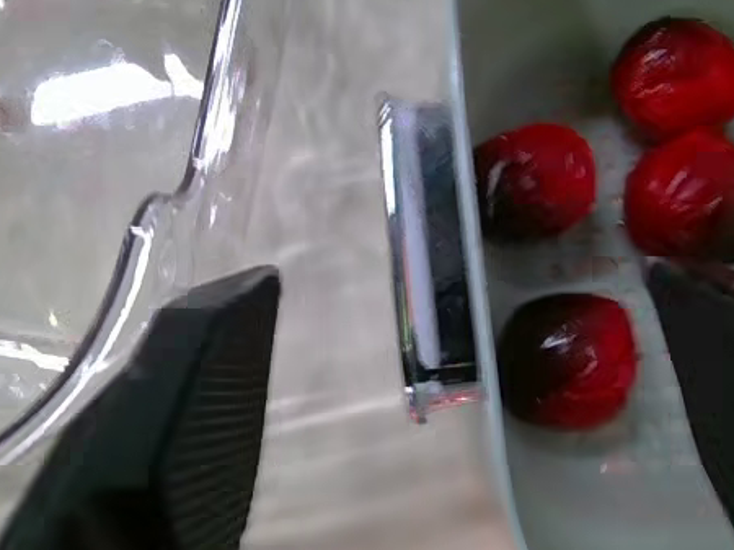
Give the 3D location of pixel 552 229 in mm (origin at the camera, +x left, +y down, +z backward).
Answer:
(-43, -11, -145)

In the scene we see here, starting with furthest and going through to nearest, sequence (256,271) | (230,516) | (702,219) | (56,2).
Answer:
(56,2) → (702,219) → (256,271) → (230,516)

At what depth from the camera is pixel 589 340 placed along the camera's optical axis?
131 millimetres

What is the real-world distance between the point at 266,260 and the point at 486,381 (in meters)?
0.09

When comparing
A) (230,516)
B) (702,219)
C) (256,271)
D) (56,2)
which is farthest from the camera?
(56,2)

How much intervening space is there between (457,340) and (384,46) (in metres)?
0.10

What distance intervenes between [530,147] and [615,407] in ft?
0.19

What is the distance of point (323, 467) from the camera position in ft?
0.51

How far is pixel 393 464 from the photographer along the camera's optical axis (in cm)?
15.4

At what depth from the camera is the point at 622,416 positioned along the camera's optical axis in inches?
5.79

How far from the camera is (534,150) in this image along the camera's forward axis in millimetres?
138

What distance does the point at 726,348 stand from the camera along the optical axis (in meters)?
0.07

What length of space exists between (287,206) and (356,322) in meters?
0.04

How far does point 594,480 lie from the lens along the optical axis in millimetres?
147

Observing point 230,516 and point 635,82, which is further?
point 635,82

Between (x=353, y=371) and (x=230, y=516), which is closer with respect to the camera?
(x=230, y=516)

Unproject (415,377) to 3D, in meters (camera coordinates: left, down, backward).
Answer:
(-0.007, 0.016, -0.100)

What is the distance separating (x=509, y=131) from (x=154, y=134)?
0.09m

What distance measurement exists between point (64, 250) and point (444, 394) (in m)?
0.12

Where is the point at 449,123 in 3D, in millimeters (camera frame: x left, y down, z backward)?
(-13, -24, -101)

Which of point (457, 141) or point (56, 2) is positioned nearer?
point (457, 141)

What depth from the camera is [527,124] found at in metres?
0.14

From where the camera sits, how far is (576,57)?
154 millimetres
